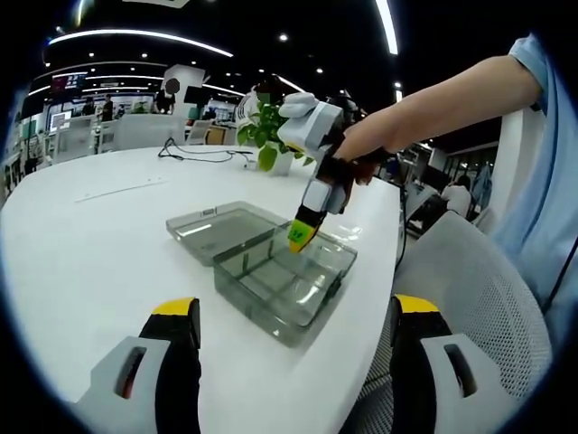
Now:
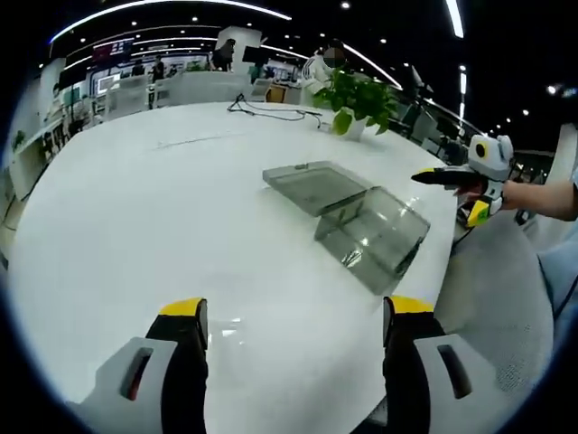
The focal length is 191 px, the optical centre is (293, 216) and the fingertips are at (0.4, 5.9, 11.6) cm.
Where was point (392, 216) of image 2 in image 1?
[311, 251]
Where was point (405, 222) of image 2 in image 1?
[326, 255]
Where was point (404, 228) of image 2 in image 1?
[325, 261]
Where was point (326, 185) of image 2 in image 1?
[232, 229]
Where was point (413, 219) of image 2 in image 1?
[336, 250]
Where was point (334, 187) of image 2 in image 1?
[241, 229]
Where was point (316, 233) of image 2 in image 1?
[216, 284]
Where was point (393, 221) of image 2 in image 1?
[312, 256]
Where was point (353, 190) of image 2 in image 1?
[259, 230]
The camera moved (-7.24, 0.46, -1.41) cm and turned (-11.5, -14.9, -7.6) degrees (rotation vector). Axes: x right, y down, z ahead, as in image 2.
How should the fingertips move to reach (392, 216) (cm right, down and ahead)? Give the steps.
Match in image 1: (311, 251)
Lens distortion: too large to triangulate
Depth by eye ≈ 31.1 cm
Right of the camera ≈ 17.8 cm
Down from the camera ≈ 0.1 cm
Offset = (right, down, depth) - fingertips = (17.8, 0.1, 31.1) - (0.4, 5.9, 11.6) = (17.4, -5.8, 19.5) cm
Is that point where the fingertips would close? no
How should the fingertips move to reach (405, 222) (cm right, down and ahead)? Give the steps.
Match in image 1: (326, 255)
Lens distortion: too large to triangulate
Depth by eye ≈ 29.4 cm
Right of the camera ≈ 19.5 cm
Down from the camera ≈ 1.2 cm
Offset = (right, down, depth) - fingertips = (19.5, 1.2, 29.4) - (0.4, 5.9, 11.6) = (19.1, -4.7, 17.8) cm
Is that point where the fingertips would close? no
